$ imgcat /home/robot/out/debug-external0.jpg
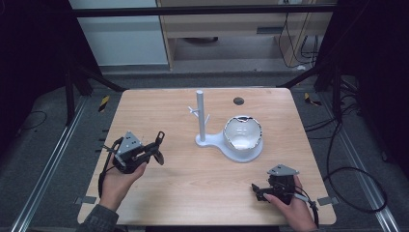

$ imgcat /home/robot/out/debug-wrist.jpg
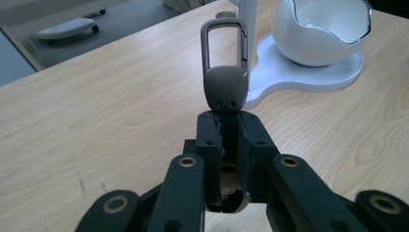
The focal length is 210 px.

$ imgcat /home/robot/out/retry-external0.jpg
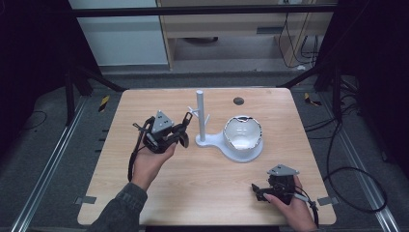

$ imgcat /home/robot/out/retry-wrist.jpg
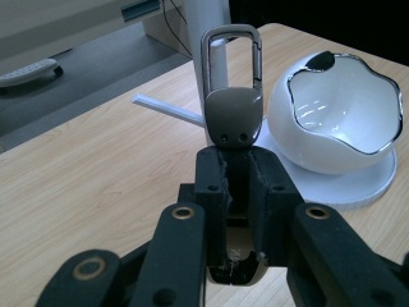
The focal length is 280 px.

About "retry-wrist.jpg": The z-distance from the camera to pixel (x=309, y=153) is 10.4 in.
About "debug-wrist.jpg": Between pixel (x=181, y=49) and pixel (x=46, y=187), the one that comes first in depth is pixel (x=46, y=187).
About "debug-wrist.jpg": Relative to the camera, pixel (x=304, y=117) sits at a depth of 11.3 in.
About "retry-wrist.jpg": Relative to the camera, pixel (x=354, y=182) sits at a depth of 11.7 in.
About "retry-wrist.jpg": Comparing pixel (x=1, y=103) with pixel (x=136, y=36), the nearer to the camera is pixel (x=1, y=103).
